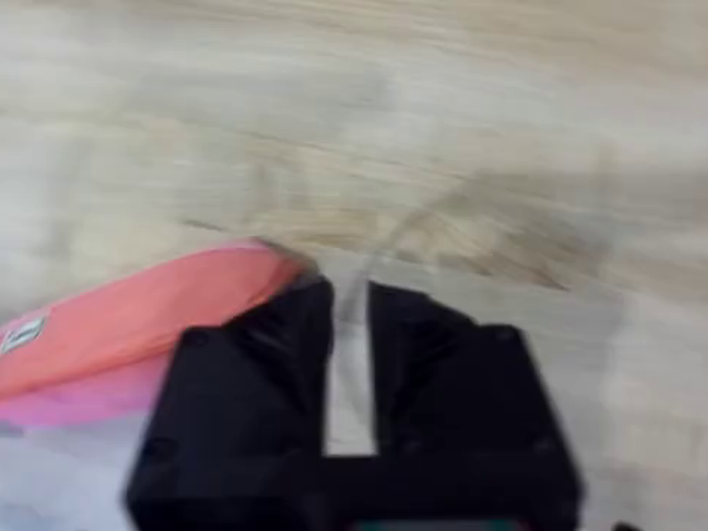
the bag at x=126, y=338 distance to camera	29.2 cm
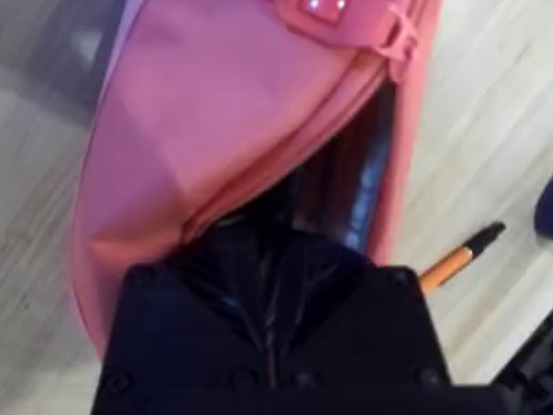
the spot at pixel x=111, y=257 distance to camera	17.2 cm
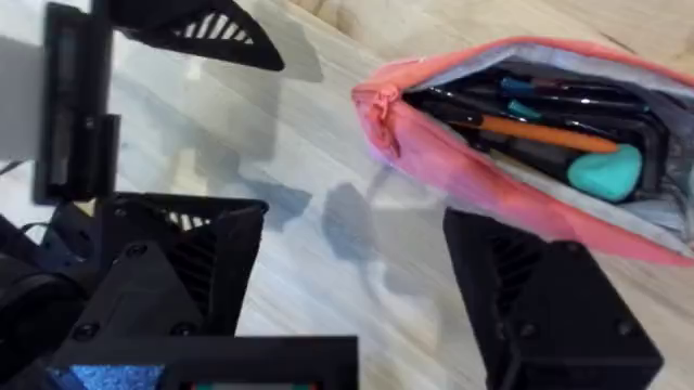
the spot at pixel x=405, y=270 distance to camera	33.5 cm
